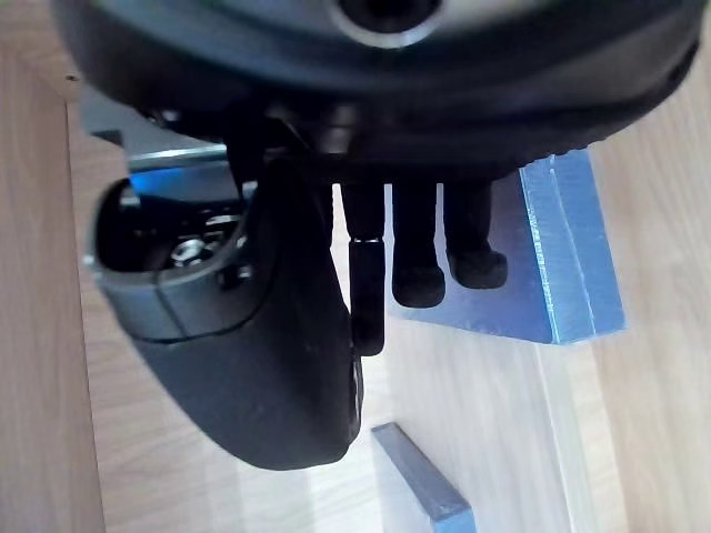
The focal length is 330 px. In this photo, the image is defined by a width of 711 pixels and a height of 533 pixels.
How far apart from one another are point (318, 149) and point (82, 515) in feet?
1.506

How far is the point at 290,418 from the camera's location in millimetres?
71

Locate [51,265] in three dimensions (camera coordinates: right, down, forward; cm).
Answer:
(-30.3, -0.5, 32.3)

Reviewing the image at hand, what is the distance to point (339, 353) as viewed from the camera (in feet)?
0.258

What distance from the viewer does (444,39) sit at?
3.9 centimetres

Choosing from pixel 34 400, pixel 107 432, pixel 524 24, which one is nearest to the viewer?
pixel 524 24

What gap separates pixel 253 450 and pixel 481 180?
107 millimetres

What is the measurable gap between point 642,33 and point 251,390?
0.255 feet

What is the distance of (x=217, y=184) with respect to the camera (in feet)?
0.167

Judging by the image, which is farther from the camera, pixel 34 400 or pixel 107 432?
pixel 107 432

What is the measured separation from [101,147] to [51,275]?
190 mm

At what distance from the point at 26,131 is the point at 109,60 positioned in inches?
15.84

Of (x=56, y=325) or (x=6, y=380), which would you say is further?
(x=56, y=325)

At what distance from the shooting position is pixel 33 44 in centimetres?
30.9

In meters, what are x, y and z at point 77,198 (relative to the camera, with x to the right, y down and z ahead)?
(-0.326, -0.083, 0.380)

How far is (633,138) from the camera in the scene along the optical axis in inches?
17.31

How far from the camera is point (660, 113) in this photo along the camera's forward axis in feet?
1.329

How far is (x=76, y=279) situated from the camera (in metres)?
0.365

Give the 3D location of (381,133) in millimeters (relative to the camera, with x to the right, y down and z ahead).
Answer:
(3, -22, 53)

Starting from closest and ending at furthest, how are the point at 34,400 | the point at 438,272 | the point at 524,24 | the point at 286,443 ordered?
the point at 524,24 < the point at 286,443 < the point at 438,272 < the point at 34,400

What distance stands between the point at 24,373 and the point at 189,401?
32.6cm

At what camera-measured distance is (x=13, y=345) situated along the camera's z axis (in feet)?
0.855

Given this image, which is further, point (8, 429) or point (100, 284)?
point (8, 429)
